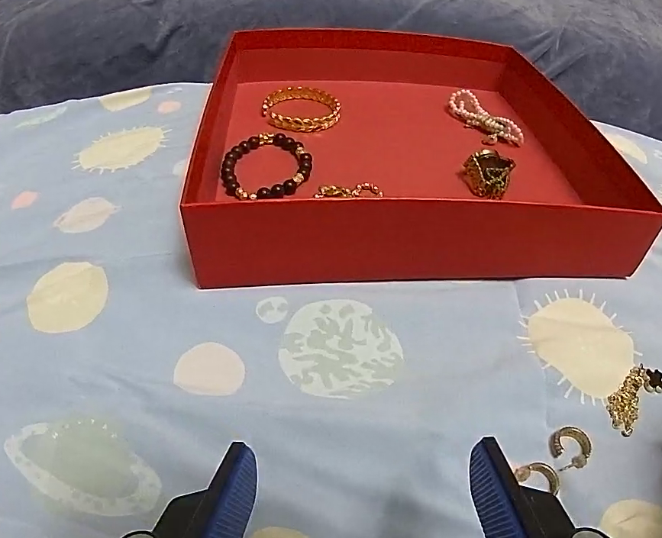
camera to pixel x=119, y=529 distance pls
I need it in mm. It's roughly 136 mm from the lens.
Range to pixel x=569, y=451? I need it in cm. Approximately 16.6 cm.
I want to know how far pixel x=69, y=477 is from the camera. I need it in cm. About 14.7 cm.
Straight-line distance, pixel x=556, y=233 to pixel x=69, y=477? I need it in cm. approx 23.7 cm
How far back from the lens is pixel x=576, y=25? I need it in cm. I'd say 74.3 cm.
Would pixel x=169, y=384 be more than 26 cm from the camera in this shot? No.
